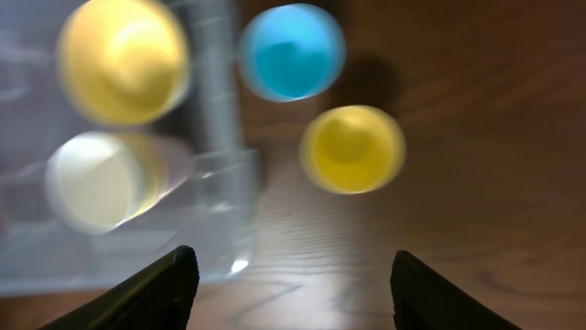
What's the spacing between the jaw tips and the light blue cup seen at column 291, row 46?
20.9 centimetres
What's the spacing between the jaw tips and the yellow cup seen at column 352, row 141?
18.5 centimetres
